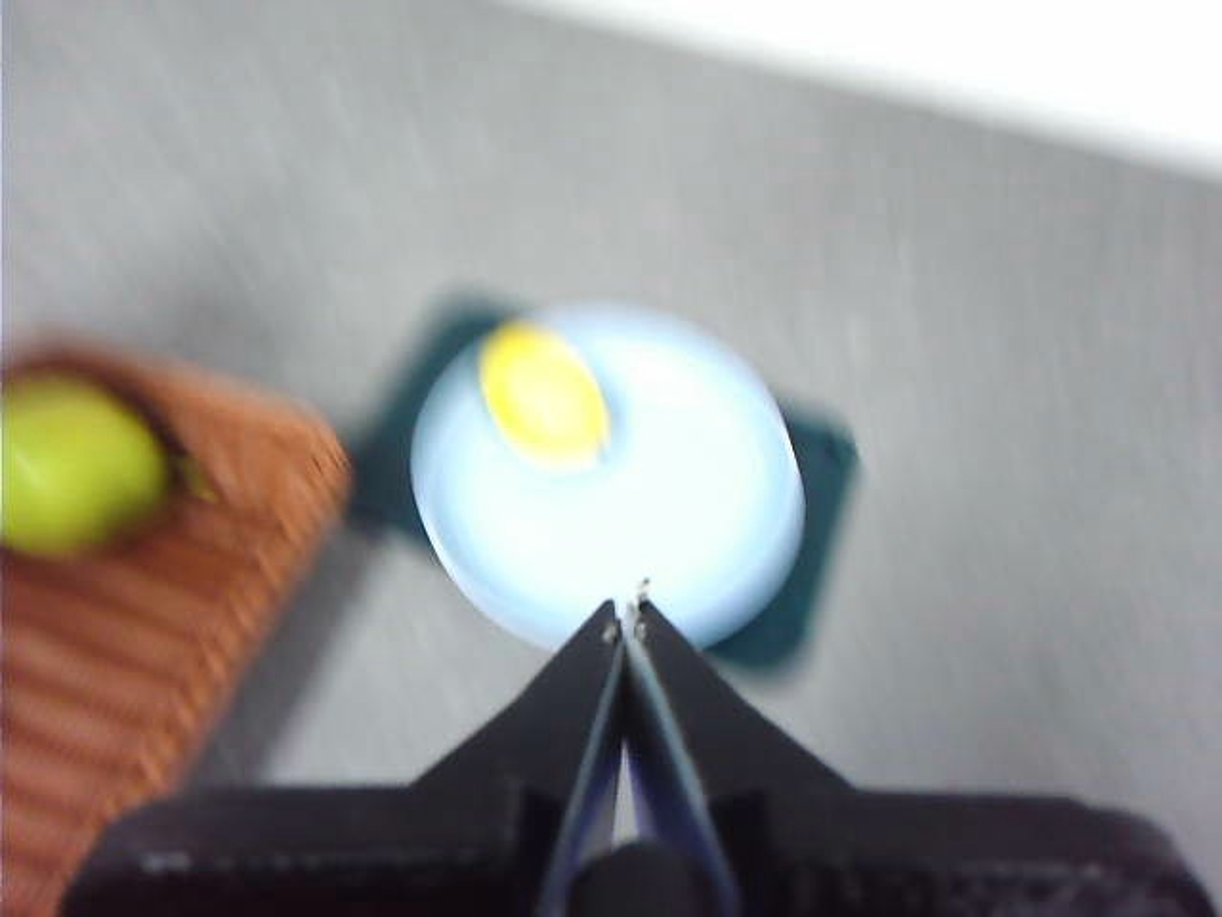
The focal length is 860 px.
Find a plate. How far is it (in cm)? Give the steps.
Position in the image: (650, 495)
Edges: (411, 478), (797, 473)
Size in the image = sqrt((797 - 411)^2 + (478 - 473)^2) = 386 px
Actual size: about 19.6 cm
Depth = focal length * actual size / size in the image = 860 * 19.6 / 386 = 43.7 cm
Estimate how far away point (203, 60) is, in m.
0.649
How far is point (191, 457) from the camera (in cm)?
44.4
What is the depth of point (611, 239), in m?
0.573
